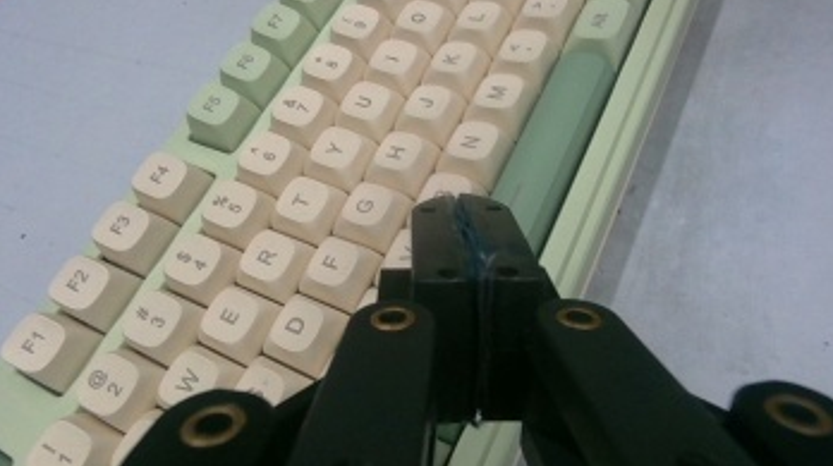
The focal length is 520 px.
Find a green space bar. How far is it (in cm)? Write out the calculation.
Location: (542, 161)
Edges: (522, 132), (579, 157)
Size in pixels = sqrt((579 - 522)**2 + (157 - 132)**2) = 62 px
Real size ~ 1.7 cm
Distance from the camera = focal length * real size / size in pixels = 520 * 1.7 / 62 = 14.3 cm
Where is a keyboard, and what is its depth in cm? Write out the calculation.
Location: (396, 96)
Edges: (4, 337), (689, 21)
Size in pixels = sqrt((689 - 4)**2 + (337 - 21)**2) = 754 px
Real size ~ 22.3 cm
Distance from the camera = focal length * real size / size in pixels = 520 * 22.3 / 754 = 15.4 cm
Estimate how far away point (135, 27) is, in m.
0.27
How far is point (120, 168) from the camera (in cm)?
22.0
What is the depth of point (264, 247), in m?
0.14
